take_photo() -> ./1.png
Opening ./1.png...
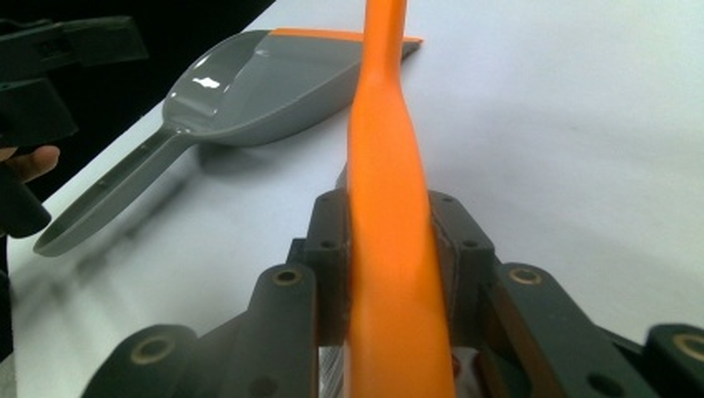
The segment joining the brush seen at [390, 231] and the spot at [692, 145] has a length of 123mm.
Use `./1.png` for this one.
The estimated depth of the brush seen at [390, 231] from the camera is 84mm.
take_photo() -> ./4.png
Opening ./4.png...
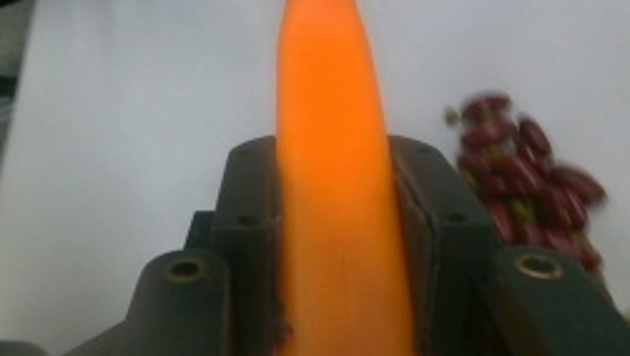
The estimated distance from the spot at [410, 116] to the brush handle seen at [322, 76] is 106mm.
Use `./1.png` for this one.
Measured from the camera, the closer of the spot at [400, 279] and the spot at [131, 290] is the spot at [400, 279].
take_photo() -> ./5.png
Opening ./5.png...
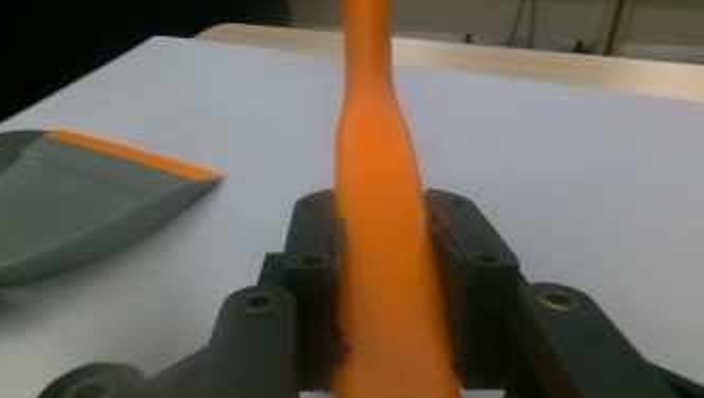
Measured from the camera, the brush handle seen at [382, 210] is 93mm away.
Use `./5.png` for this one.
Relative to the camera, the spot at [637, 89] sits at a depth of 360mm.
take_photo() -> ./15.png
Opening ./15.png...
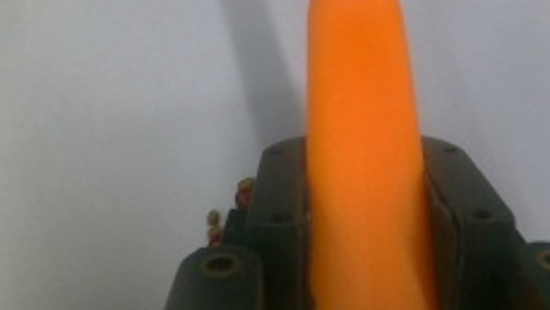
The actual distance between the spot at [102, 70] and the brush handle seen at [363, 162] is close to 124mm.
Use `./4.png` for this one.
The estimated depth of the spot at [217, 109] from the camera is 220mm.
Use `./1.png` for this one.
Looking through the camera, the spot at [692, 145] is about 127mm away.
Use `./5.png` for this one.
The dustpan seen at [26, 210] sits 288mm from the camera.
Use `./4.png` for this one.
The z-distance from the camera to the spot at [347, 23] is 98mm.
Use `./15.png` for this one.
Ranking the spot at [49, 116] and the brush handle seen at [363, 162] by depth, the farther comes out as the spot at [49, 116].
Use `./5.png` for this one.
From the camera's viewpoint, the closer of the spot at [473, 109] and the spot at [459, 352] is the spot at [459, 352].
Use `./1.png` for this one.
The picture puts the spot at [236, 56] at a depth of 327mm.
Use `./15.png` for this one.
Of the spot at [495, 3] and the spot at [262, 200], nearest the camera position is the spot at [262, 200].
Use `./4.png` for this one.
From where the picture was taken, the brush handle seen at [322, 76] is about 93mm away.
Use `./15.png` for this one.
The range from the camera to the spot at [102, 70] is 185mm.
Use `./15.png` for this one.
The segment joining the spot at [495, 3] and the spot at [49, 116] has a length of 172mm.
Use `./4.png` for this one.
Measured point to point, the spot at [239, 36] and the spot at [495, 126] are 121mm apart.
